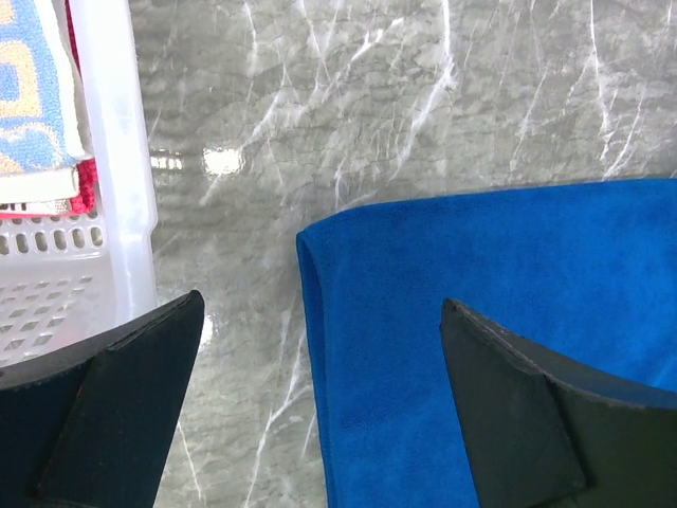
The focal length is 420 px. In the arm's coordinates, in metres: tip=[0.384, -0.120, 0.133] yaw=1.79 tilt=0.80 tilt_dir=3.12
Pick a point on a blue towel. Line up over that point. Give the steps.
Blue towel: at (569, 265)
Where the gripper would land: (286, 263)
Gap right in the image ≈ 0.206 m
Gap up in the image ≈ -0.005 m
Image right, in the arm's axes = (cos(yaw), sin(yaw)) = (cos(1.79), sin(1.79)) = (-0.217, 0.976)
Image up, in the arm's axes = (-sin(yaw), cos(yaw)) = (-0.976, -0.217)
Move = gap right × image right + gap up × image up = 0.206 × (-0.217, 0.976) + (-0.005) × (-0.976, -0.217) = (-0.040, 0.202) m
Target = tip + move = (0.384, -0.120) + (-0.040, 0.202) = (0.344, 0.082) m
Distance to move = √((-0.040)² + 0.202²) = 0.206 m
Lined up before the move (within 0.02 m)? 0.206 ≥ 0.02, so no
